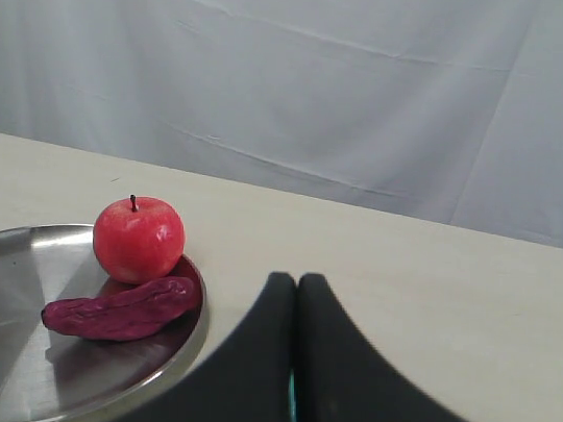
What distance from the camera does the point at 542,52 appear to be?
0.872 metres

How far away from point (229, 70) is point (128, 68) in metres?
0.214

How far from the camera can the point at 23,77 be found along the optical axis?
3.535ft

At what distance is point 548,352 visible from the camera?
478 millimetres

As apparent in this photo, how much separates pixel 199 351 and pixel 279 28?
709mm

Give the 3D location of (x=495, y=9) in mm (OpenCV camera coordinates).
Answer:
(365, -343, 864)

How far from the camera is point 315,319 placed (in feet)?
0.309

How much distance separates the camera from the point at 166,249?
0.479m

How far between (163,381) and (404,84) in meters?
0.743

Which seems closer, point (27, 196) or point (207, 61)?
point (27, 196)

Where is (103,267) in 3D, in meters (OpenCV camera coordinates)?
(-0.162, 0.051, 0.475)

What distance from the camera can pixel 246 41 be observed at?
0.984m

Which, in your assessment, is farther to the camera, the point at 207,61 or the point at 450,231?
the point at 207,61

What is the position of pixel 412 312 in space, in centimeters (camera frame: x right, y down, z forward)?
(12.8, 9.8, 50.9)

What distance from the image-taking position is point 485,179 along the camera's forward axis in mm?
995

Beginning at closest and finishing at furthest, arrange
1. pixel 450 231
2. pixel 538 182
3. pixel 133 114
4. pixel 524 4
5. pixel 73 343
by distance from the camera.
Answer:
pixel 73 343 → pixel 450 231 → pixel 524 4 → pixel 538 182 → pixel 133 114

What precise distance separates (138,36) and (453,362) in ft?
2.811

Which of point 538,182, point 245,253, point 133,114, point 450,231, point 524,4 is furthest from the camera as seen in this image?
point 133,114

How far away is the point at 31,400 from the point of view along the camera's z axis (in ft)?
1.190

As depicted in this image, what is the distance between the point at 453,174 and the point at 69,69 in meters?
0.808

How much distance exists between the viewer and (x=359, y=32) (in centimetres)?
93.6

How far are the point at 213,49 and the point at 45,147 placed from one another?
0.382m

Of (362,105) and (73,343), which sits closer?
(73,343)
